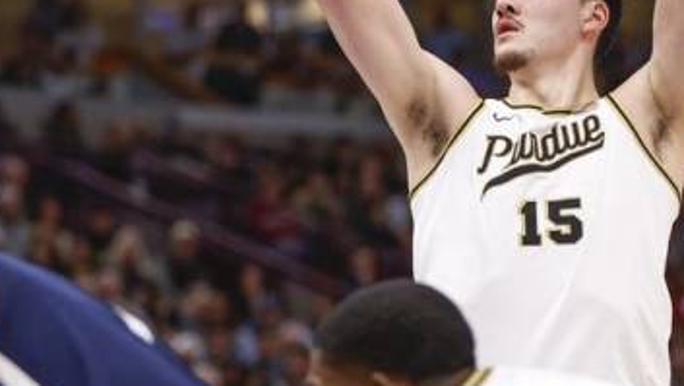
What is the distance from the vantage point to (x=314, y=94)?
154 ft

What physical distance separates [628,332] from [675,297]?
28.3 m

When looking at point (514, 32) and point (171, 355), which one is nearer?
point (171, 355)

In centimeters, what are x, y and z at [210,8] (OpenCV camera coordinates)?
(-155, -217, 5194)

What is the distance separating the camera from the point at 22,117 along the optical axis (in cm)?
4229

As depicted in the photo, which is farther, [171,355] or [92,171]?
[92,171]

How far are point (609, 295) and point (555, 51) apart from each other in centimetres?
102

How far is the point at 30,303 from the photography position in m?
8.02

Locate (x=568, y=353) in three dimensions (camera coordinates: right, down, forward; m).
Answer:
(0.52, 0.37, 9.99)

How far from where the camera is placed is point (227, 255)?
122 feet

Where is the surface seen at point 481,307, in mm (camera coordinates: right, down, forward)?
(323, 264, 10172)

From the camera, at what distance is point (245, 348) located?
31.0 m

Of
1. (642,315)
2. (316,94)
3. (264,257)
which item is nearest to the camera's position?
(642,315)

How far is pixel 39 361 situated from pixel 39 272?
11.3 inches

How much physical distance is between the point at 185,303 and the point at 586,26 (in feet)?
68.3

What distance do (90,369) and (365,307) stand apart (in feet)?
3.14

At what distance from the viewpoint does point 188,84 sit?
153 feet

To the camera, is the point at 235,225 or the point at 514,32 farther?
the point at 235,225

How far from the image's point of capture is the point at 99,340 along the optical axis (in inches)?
317

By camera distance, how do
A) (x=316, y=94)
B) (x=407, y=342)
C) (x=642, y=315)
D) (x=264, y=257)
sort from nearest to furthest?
1. (x=407, y=342)
2. (x=642, y=315)
3. (x=264, y=257)
4. (x=316, y=94)

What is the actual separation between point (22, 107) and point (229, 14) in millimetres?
8697

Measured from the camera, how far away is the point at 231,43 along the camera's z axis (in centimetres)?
4818

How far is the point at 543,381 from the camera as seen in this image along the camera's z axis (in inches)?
271
